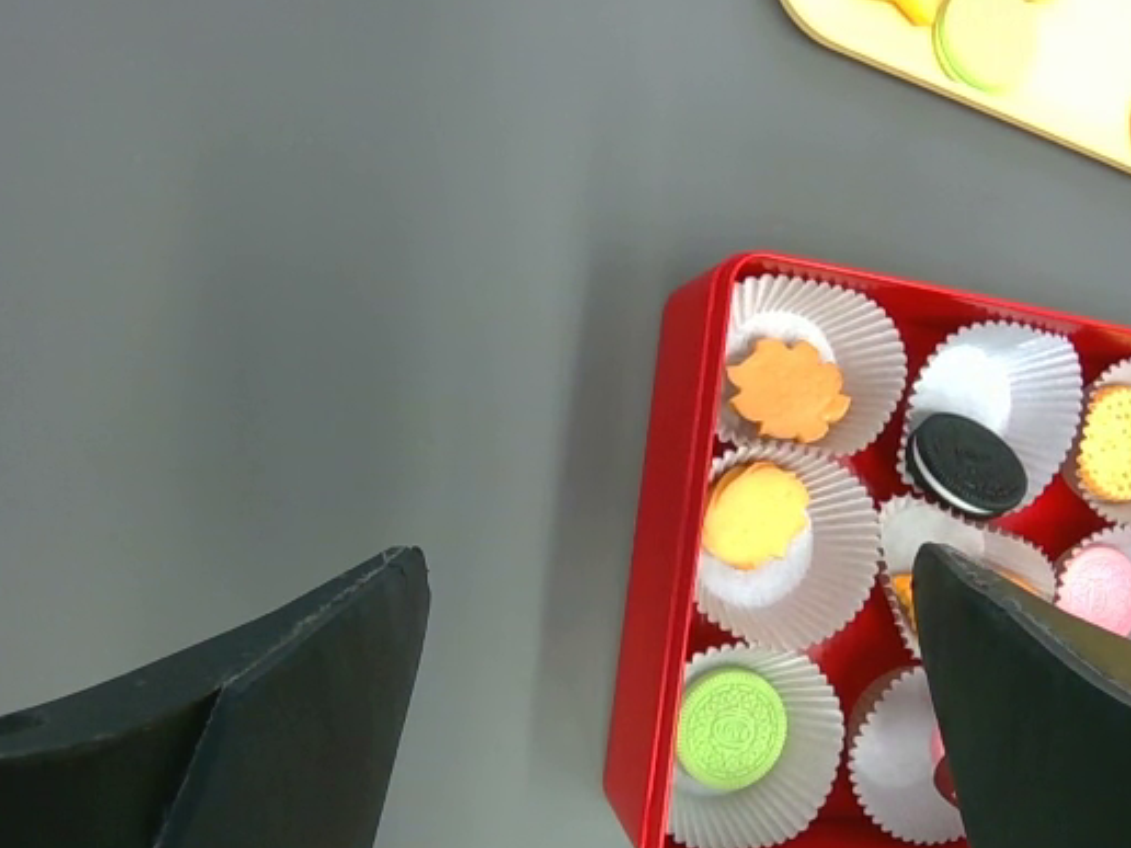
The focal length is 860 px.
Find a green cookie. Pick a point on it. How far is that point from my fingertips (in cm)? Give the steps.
Where the fingertips would meet: pixel (667, 567), depth ≈ 14.9 cm
Green cookie: pixel (735, 726), depth ≈ 31.4 cm
Ahead = object depth − fingertip depth = 31.4 − 14.9 = 16.5 cm
Right of the fingertips ≈ 2.6 cm
Down from the fingertips ≈ 7.9 cm
Total distance = √(ahead² + right² + down²) = √(16.5² + 2.6² + 7.9²) = 18.5 cm
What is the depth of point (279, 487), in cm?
28.0
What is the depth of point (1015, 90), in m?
0.355
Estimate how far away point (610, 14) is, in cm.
30.7
